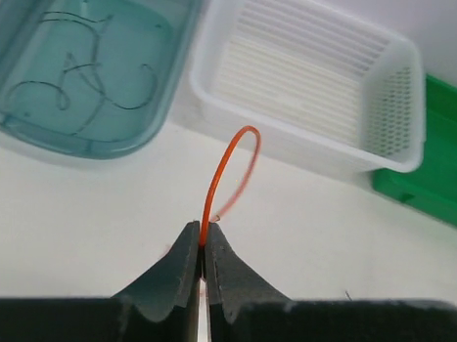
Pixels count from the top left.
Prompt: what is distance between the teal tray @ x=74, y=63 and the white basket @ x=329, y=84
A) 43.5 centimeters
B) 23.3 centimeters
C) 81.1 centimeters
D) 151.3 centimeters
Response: A

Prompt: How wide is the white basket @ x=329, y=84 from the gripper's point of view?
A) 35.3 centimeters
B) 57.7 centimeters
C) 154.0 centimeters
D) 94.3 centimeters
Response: A

